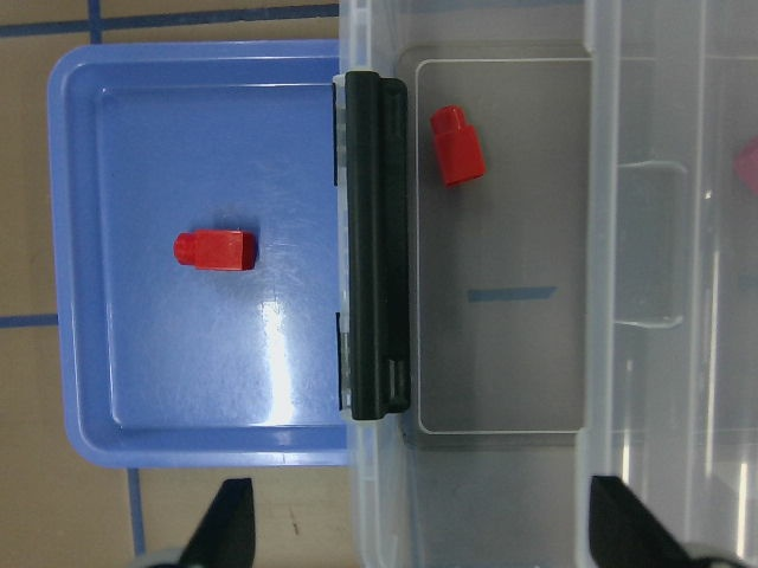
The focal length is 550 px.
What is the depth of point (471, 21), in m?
0.443
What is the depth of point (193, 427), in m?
0.469
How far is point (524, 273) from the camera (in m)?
0.454
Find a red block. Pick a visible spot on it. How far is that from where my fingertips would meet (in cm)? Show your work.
Where the fingertips would meet: pixel (424, 482), depth ≈ 16.0 cm
Red block: pixel (206, 249), depth ≈ 42.9 cm
Ahead = object depth - fingertip depth = 42.9 - 16.0 = 26.9 cm
Right of the fingertips ≈ -15.1 cm
Down from the fingertips ≈ -8.5 cm
Distance = √(ahead² + right² + down²) = √(26.9² + (-15.1)² + (-8.5)²) = 32.0 cm
